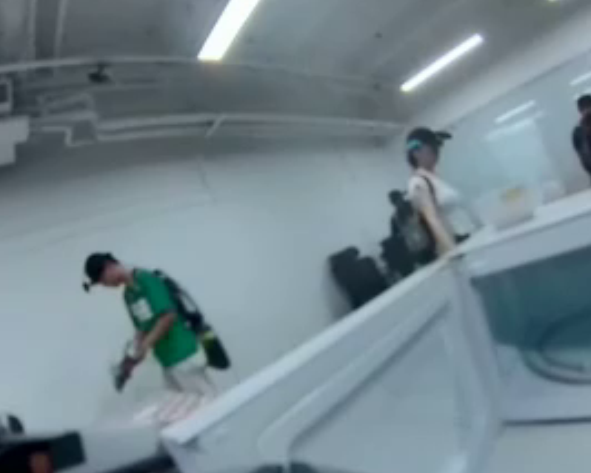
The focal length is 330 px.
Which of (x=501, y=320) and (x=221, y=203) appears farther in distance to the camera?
(x=221, y=203)

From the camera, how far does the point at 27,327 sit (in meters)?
2.173

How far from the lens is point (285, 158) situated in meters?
4.397

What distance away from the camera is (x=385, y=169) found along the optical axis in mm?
5643

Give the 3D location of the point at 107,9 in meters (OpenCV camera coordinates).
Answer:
(-1.539, -1.988, 2.444)

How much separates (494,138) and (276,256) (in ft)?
13.114

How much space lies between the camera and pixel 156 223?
10.273ft

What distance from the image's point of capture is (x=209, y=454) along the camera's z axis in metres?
0.145

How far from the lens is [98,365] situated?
2.353 m

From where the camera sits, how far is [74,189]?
281.8cm

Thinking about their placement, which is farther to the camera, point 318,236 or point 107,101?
point 318,236

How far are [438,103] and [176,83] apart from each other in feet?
13.973

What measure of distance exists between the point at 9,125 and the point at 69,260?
3.924 ft

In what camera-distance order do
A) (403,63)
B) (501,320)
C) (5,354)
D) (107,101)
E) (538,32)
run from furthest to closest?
(403,63), (538,32), (107,101), (5,354), (501,320)

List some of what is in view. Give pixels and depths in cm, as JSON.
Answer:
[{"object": "open door", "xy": [329, 376], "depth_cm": 21.5}]

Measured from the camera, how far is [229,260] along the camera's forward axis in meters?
3.390

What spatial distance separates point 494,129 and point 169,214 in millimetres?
4894

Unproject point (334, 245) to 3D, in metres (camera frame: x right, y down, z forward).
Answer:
(0.495, 0.106, 4.264)
